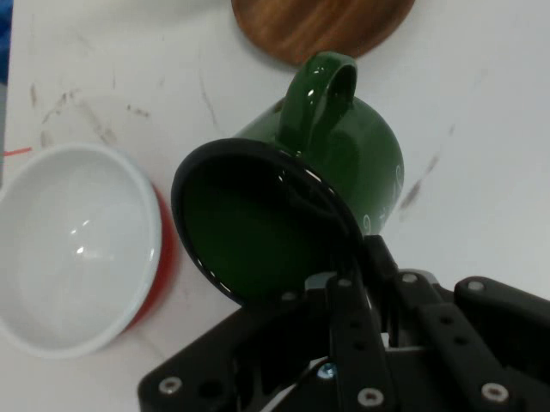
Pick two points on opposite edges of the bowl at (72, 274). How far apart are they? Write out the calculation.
Physical span ≈ 14.1 cm
Opposite edges: (81, 143), (81, 355)
Apparent span = 355 - 143 = 212 px
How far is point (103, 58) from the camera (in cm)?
45.5
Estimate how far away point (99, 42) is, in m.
0.461
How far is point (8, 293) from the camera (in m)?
0.368
